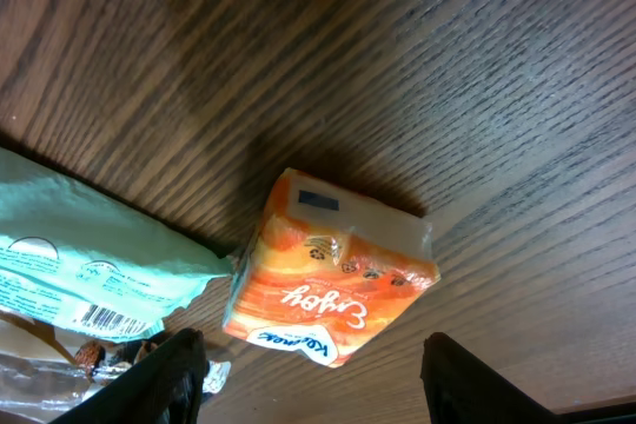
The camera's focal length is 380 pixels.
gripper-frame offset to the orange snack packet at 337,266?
Right by 1 cm, up by 1 cm and forward by 2 cm
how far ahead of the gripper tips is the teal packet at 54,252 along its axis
3 cm
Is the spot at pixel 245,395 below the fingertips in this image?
Yes
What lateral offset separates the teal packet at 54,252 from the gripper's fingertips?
Left by 8 cm
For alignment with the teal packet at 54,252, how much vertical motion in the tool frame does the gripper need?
Up by 1 cm
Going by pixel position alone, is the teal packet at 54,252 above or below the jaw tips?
Above
